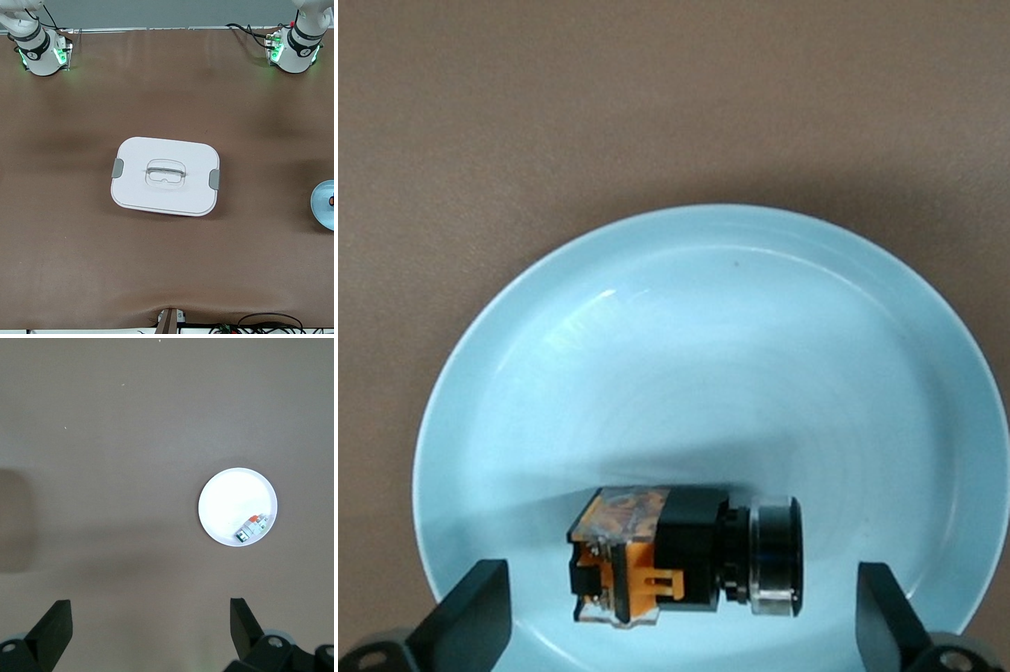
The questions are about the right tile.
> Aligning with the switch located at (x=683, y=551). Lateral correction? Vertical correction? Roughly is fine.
0 millimetres to the right, 12 millimetres up
